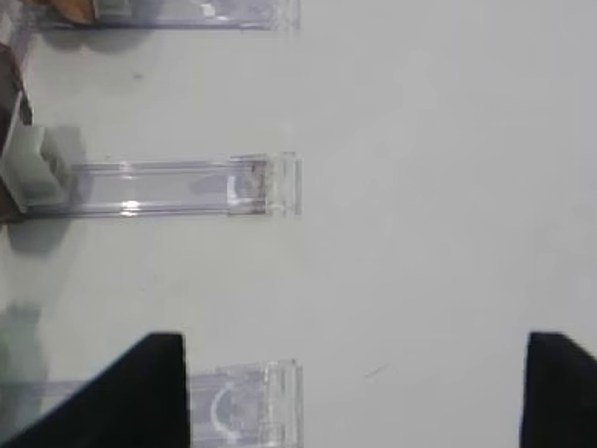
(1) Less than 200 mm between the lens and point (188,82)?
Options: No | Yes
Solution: No
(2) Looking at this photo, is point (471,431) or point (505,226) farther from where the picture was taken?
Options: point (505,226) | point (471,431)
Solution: point (505,226)
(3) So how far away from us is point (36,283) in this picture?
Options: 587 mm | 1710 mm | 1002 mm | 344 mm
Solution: 344 mm
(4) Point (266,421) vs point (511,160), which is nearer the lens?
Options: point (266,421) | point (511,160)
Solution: point (266,421)
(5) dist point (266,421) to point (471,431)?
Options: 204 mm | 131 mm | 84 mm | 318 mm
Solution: 84 mm
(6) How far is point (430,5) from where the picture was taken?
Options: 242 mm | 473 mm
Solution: 473 mm
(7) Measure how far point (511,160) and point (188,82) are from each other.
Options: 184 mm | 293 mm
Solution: 184 mm
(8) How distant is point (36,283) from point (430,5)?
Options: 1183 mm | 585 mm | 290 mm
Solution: 290 mm
